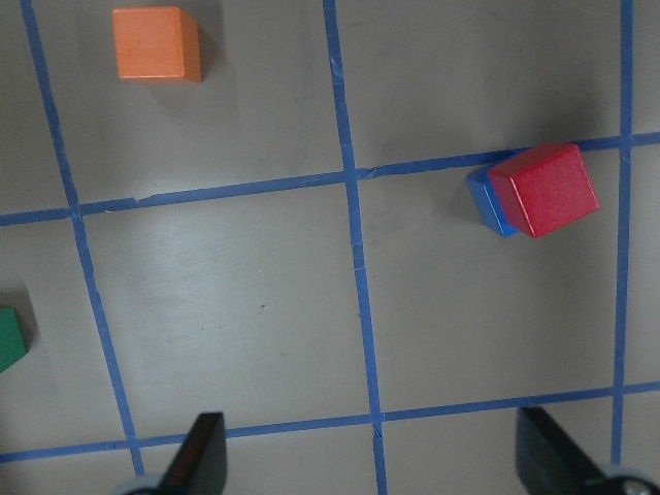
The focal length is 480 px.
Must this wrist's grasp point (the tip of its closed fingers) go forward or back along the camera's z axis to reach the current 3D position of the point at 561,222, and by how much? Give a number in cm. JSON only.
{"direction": "forward", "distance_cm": 16.8}

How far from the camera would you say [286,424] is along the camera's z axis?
47.3 centimetres

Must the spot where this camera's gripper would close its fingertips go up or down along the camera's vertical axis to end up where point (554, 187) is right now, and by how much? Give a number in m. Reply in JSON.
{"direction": "up", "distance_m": 0.099}

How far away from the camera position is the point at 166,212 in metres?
0.423

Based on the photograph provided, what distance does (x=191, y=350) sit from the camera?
1.489 ft

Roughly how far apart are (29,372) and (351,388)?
1.024 feet

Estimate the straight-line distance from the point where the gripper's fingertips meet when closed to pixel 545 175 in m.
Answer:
0.232

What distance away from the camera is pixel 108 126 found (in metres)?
0.406

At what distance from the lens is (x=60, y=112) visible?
0.403 m

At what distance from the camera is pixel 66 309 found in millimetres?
444

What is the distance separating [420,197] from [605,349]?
9.21 inches

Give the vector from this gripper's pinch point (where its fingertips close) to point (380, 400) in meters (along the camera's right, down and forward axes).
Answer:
(0.032, 0.093, 0.307)

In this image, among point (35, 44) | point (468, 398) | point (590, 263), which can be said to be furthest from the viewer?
point (468, 398)

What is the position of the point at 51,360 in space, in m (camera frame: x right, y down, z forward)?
(-0.274, 0.112, 0.456)

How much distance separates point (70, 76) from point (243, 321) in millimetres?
256

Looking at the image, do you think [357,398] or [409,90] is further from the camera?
[357,398]

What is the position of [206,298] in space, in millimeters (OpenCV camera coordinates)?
(-120, 50, 442)

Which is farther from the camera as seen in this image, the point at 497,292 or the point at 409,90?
the point at 497,292

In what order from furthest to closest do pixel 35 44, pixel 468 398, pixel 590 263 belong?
pixel 468 398 → pixel 590 263 → pixel 35 44

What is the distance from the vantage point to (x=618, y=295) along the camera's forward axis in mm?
441

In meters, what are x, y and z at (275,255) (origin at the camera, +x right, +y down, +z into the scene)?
(-0.055, 0.010, 0.432)

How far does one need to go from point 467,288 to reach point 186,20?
32.4 cm

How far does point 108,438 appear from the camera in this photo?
0.476 meters

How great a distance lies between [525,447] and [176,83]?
1.227ft

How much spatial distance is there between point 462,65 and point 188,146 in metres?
0.241

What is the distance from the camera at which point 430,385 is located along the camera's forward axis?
0.463 m
